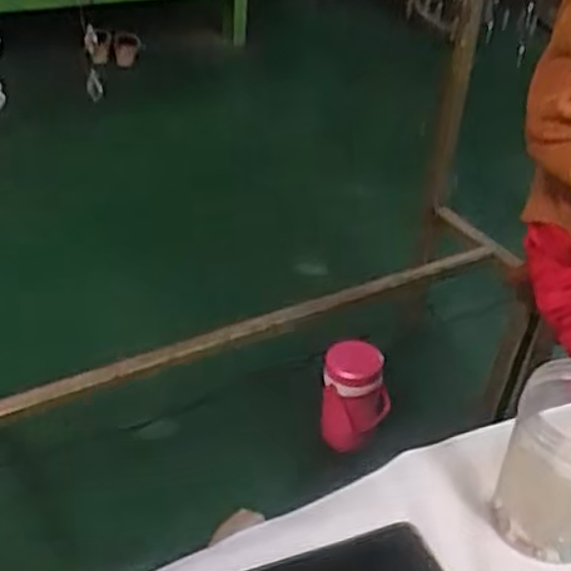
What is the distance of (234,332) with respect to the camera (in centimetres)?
147.2

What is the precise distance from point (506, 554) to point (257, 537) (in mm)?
174

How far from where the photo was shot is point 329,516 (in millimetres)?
594

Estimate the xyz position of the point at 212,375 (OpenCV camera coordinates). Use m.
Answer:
(-0.143, 0.180, 1.730)

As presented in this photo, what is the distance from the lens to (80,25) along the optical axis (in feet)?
8.073

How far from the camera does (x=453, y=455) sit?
633mm

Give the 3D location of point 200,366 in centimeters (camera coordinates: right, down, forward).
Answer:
(-16.4, 16.2, 172.6)

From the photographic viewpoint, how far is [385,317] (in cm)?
166.8

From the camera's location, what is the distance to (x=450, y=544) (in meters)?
0.579

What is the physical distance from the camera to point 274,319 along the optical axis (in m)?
1.530

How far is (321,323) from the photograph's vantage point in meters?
1.606

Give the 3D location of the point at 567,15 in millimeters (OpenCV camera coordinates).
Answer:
(283, -266, 890)

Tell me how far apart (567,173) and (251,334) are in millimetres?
690

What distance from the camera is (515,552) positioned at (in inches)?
22.98
